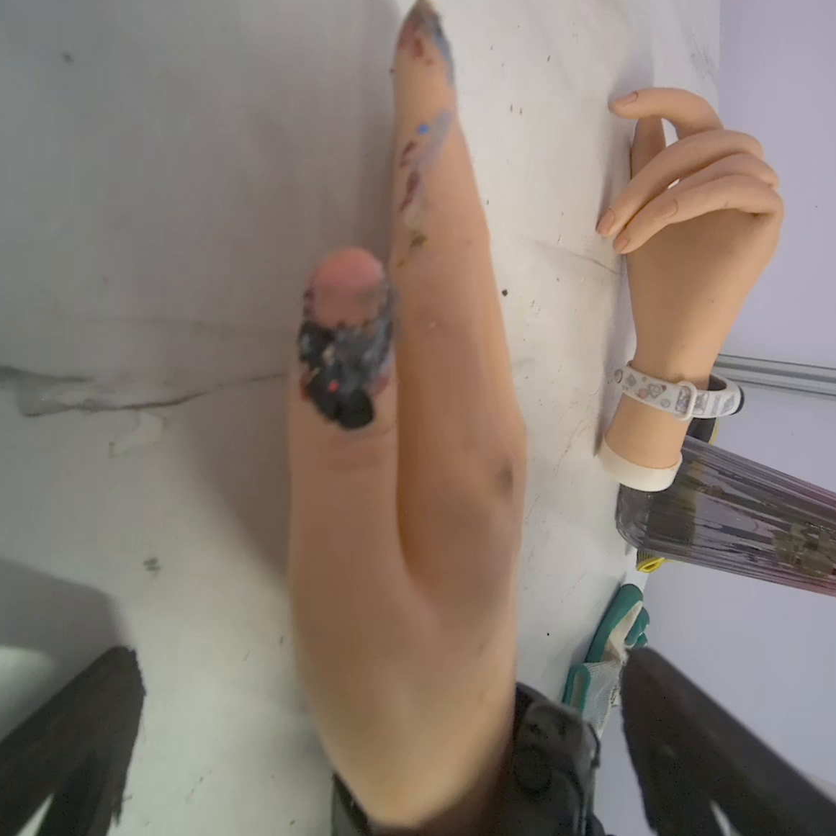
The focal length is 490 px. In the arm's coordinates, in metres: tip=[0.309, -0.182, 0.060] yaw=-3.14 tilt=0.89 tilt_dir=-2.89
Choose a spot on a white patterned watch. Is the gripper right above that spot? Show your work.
White patterned watch: at (677, 399)
Spot straight below the gripper: (248, 581)
Offset right in the picture ≈ 0.248 m
Offset up in the picture ≈ 0.000 m
Picture right, in the arm's axes = (cos(yaw), sin(yaw)) = (cos(-3.14), sin(-3.14)) = (-1.000, -0.002)
Picture up, in the arm's axes = (-sin(yaw), cos(yaw)) = (0.002, -1.000)
Move = offset right × picture right + offset up × picture up = 0.248 × (-1.000, -0.002) + 0.000 × (0.002, -1.000) = (-0.248, 0.000) m
Goal = tip + move = (0.309, -0.182) + (-0.248, 0.000) = (0.061, -0.182) m
Length of the move = √((-0.248)² + 0.000²) = 0.248 m
Lined up (within 0.02 m)? 0.248 ≥ 0.02, so no
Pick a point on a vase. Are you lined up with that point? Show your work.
Vase: at (739, 519)
Spot straight below the gripper: (248, 581)
Offset right in the picture ≈ 0.387 m
Offset up in the picture ≈ -0.118 m, after correcting for the viewing angle (in raw pixels, the point is above the landing spot)
Picture right, in the arm's axes = (cos(yaw), sin(yaw)) = (cos(-3.14), sin(-3.14)) = (-1.000, -0.002)
Picture up, in the arm's axes = (-sin(yaw), cos(yaw)) = (0.002, -1.000)
Move = offset right × picture right + offset up × picture up = 0.387 × (-1.000, -0.002) + (-0.118) × (0.002, -1.000) = (-0.387, 0.117) m
Goal = tip + move = (0.309, -0.182) + (-0.387, 0.117) = (-0.078, -0.065) m
Length of the move = √((-0.387)² + 0.117²) = 0.404 m
Lined up (within 0.02 m)? 0.404 ≥ 0.02, so no
